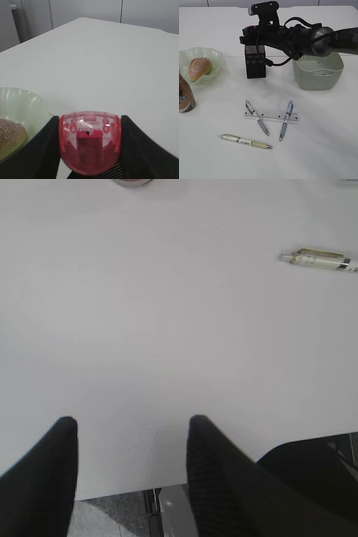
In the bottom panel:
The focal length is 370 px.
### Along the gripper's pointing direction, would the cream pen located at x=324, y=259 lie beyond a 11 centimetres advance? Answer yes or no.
yes

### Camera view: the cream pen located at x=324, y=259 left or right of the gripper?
Compared with the jaws, the cream pen located at x=324, y=259 is off to the right.

